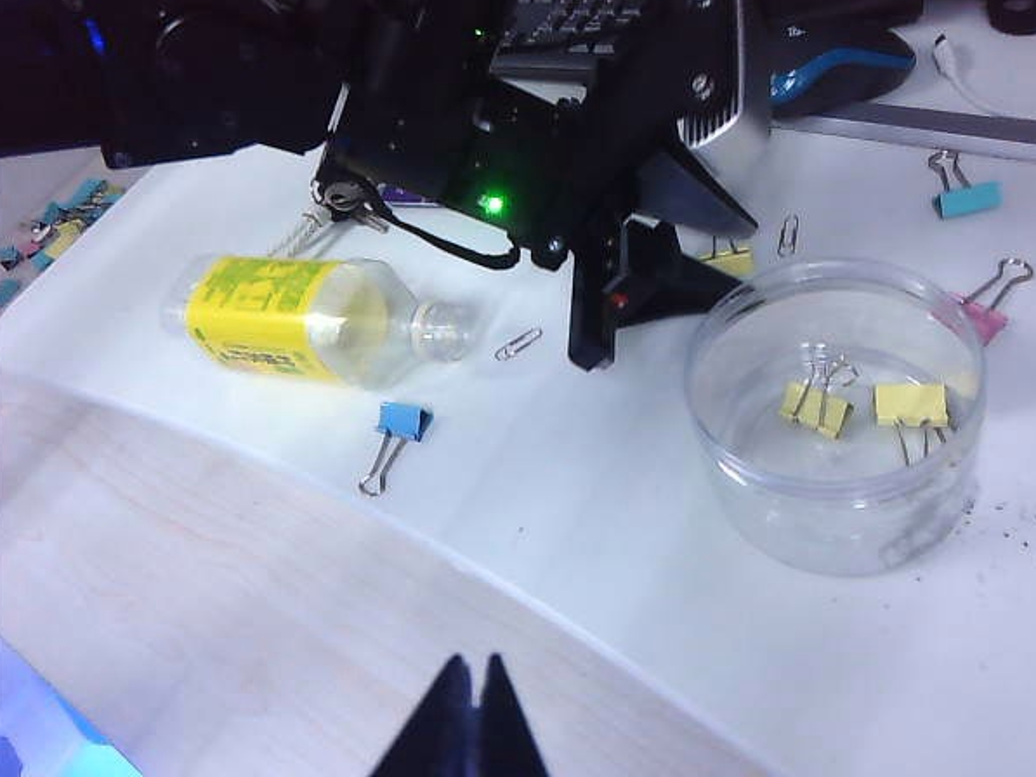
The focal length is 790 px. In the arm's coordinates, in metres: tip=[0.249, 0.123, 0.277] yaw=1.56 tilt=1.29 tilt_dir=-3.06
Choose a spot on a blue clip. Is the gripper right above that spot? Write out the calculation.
Blue clip: at (963, 200)
Where the gripper would land: below the image
Error right in the image ≈ 0.146 m
Error up in the image ≈ 0.266 m
Image right, in the arm's axes = (cos(yaw), sin(yaw)) = (cos(1.56), sin(1.56)) = (0.011, 1.000)
Image up, in the arm's axes = (-sin(yaw), cos(yaw)) = (-1.000, 0.011)
Move = error right × image right + error up × image up = 0.146 × (0.011, 1.000) + 0.266 × (-1.000, 0.011) = (-0.264, 0.149) m
Target = tip + move = (0.249, 0.123) + (-0.264, 0.149) = (-0.015, 0.272) m
Length of the move = √((-0.264)² + 0.149²) = 0.303 m
Lined up (within 0.02 m)? 0.303 ≥ 0.02, so no
